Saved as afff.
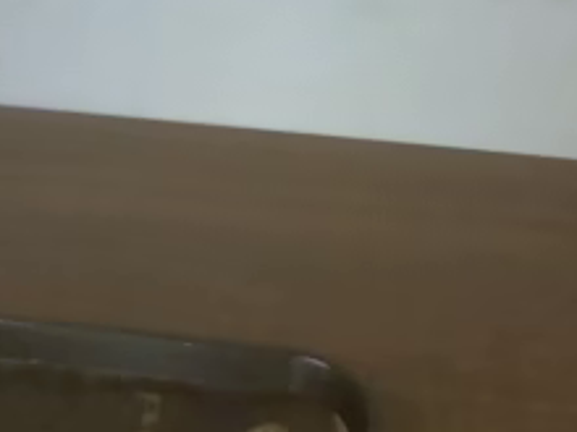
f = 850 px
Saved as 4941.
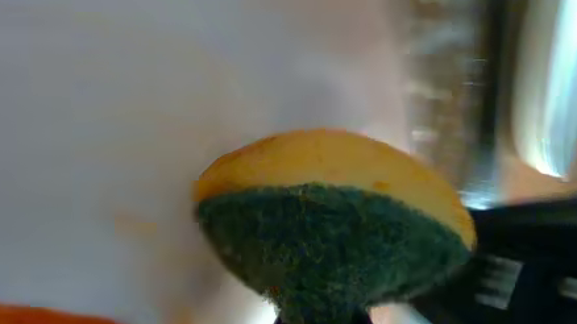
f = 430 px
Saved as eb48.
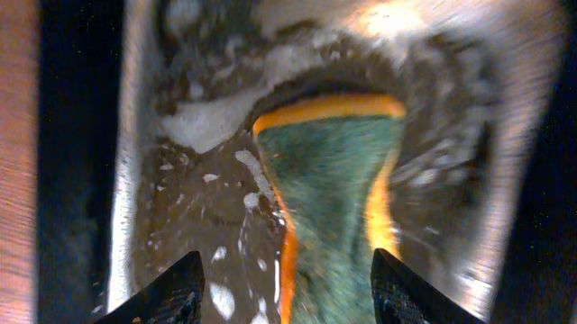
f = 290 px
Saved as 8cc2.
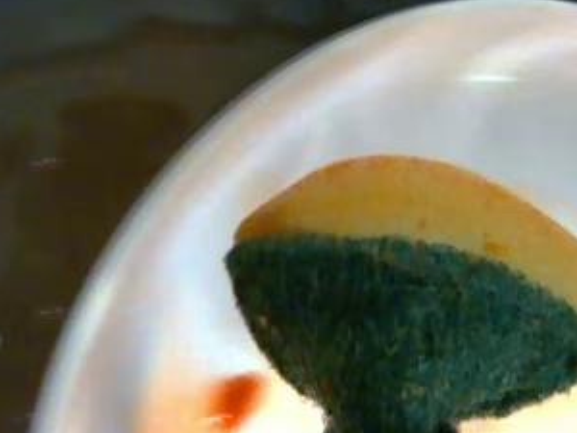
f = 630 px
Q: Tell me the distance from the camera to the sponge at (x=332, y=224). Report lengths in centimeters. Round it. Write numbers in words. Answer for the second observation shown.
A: seven centimetres
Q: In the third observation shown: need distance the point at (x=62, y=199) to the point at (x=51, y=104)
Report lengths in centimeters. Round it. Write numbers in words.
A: five centimetres
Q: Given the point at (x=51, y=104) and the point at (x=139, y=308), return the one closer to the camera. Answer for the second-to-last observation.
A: the point at (x=139, y=308)
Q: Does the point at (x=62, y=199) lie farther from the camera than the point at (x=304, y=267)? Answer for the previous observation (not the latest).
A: yes
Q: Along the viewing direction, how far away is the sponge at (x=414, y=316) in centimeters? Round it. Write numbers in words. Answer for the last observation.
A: seven centimetres
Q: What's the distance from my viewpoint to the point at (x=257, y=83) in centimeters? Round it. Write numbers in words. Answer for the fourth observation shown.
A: twelve centimetres
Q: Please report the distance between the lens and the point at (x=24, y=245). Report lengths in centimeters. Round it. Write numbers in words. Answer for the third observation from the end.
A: eight centimetres
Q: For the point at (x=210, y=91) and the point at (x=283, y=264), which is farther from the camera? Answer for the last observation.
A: the point at (x=210, y=91)
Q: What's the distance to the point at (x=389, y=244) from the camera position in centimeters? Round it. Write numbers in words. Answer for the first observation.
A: fifty centimetres
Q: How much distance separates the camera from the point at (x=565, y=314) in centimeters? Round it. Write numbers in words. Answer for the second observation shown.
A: ten centimetres
